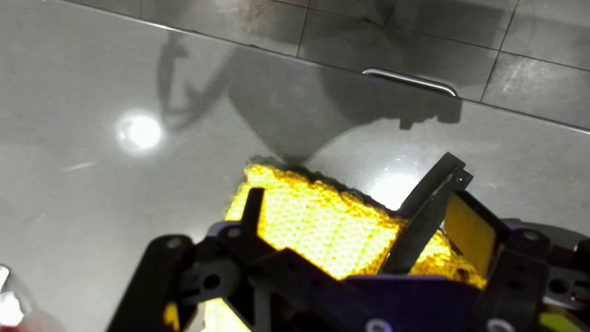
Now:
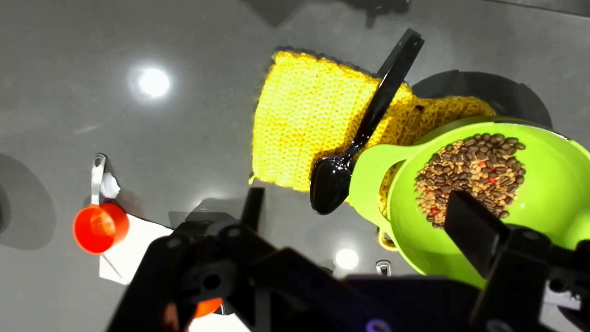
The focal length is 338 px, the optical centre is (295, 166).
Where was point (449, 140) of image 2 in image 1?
out of view
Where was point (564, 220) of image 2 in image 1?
out of view
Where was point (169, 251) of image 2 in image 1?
on the gripper
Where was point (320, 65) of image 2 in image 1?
[313, 193]
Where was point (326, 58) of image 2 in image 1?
[323, 182]
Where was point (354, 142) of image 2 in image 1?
hidden
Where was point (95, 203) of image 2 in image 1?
out of view
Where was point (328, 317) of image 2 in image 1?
on the gripper
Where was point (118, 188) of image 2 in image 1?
[20, 312]
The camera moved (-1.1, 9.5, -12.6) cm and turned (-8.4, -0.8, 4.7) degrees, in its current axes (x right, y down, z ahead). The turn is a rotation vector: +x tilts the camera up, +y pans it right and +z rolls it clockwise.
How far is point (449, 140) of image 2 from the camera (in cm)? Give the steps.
Match in image 1: out of view, so can't triangulate
Depth by eye ≈ 37.1 cm
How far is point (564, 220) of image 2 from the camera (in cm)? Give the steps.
Match in image 1: out of view, so can't triangulate
Depth by eye ≈ 35.3 cm
